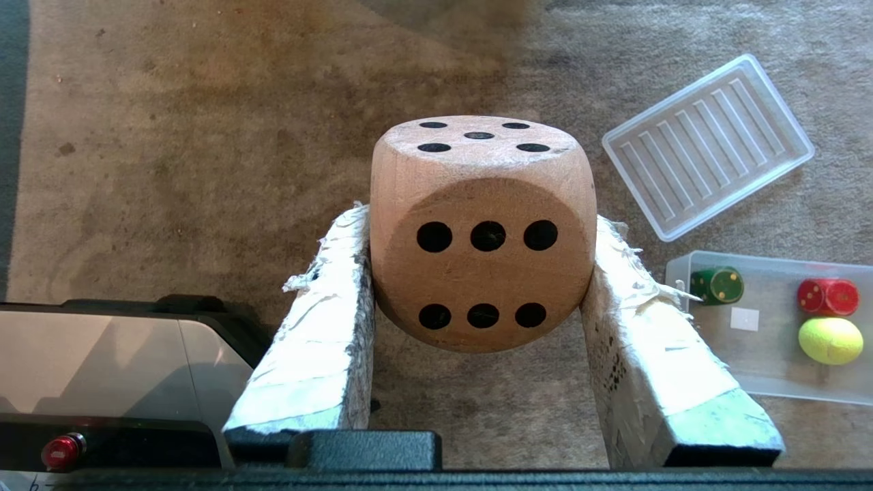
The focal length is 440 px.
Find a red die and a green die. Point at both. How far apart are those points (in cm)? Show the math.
Red die: at (826, 297), depth ≈ 60.9 cm
Green die: at (715, 285), depth ≈ 60.0 cm
Gap across the image ≈ 16.2 cm
Depth gap = 60.9 − 60.0 = 0.9 cm
Straight-line distance = √(gap across the image² + depth gap²) = √(16.2² + 0.9²) = 16.2 cm
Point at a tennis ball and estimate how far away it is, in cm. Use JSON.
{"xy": [829, 341], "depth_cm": 60.0}
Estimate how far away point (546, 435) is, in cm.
64.1
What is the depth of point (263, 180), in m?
0.666
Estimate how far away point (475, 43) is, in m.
0.678
